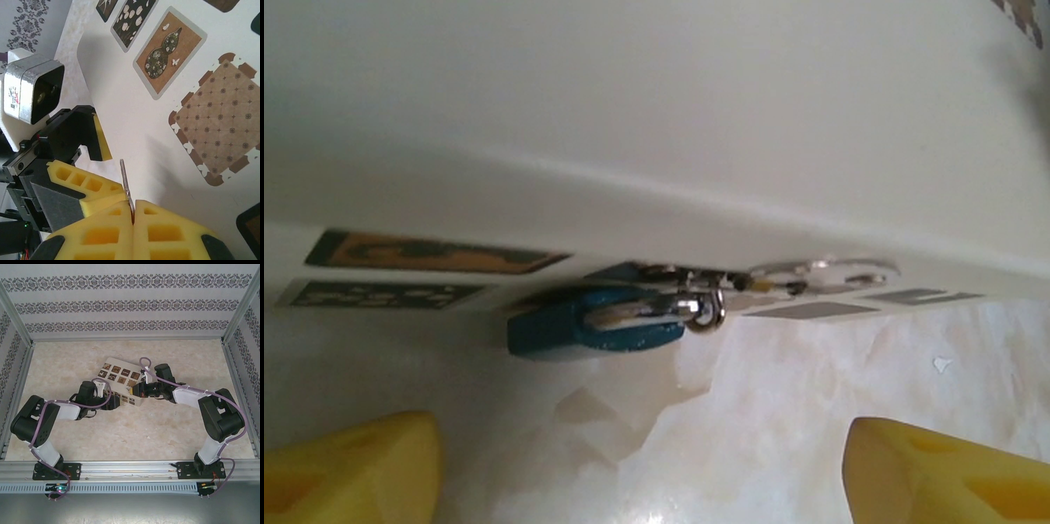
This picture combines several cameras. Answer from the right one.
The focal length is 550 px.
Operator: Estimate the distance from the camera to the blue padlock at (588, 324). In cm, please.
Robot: 8.2 centimetres.
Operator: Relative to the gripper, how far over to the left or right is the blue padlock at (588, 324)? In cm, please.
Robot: Left by 0.8 centimetres.
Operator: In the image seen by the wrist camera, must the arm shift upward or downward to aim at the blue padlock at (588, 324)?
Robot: Up.
